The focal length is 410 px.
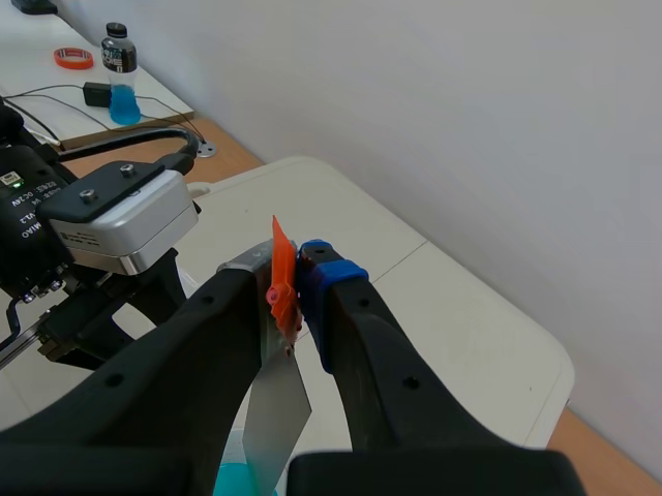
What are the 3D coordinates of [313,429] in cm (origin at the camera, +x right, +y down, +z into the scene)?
(-2.3, 17.9, 39.2)

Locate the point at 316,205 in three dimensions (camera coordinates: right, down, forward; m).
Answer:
(-0.033, -0.063, 0.628)

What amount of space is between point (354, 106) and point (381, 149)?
0.097m

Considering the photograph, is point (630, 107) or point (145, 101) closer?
point (630, 107)

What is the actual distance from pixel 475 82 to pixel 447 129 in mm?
87

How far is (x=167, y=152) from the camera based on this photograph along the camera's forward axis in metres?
0.970

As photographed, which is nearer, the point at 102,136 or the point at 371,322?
the point at 371,322

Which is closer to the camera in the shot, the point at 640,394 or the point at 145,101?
the point at 640,394

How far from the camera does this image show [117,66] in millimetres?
882

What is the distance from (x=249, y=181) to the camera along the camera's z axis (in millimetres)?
624

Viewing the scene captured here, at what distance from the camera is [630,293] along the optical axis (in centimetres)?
59.3

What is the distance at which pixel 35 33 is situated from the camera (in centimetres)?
114.7

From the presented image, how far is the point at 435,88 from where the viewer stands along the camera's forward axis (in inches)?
25.93

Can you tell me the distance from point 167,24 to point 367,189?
0.712 m

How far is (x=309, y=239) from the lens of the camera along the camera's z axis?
1.878 ft

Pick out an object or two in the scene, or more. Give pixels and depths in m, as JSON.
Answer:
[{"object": "tape roll", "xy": [72, 57], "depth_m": 1.096}]

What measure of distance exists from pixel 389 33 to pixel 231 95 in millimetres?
482

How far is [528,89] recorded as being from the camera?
1.878 feet
